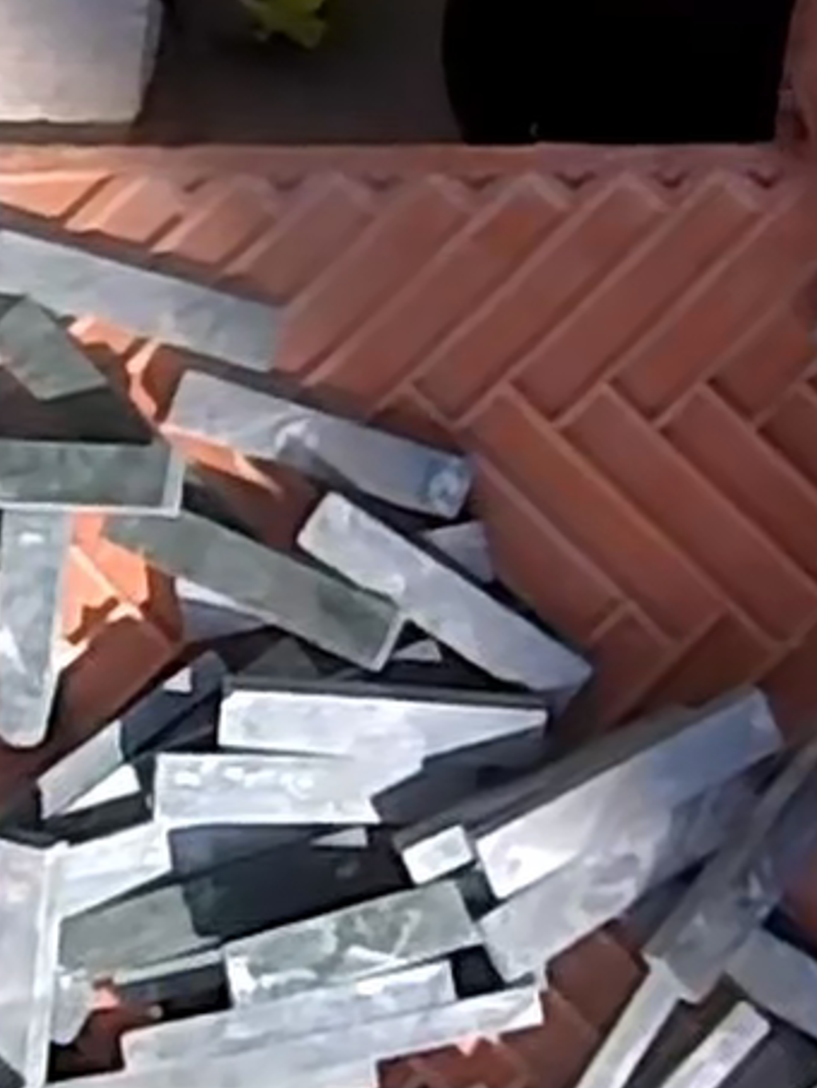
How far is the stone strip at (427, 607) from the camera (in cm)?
36.6
